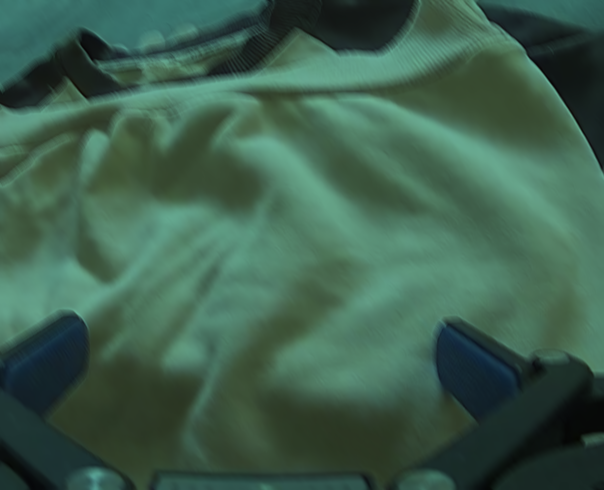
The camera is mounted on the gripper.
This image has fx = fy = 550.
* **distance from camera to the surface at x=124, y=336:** 19.0 centimeters
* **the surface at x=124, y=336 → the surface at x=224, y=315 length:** 3.9 centimeters
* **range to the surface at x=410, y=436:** 15.0 centimeters
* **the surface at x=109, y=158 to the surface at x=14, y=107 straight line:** 15.7 centimeters
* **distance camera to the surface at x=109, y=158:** 23.9 centimeters
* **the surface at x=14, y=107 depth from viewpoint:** 33.9 centimeters
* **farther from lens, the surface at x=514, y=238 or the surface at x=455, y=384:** the surface at x=514, y=238
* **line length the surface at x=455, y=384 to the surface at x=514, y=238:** 6.6 centimeters
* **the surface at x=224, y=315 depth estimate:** 18.2 centimeters
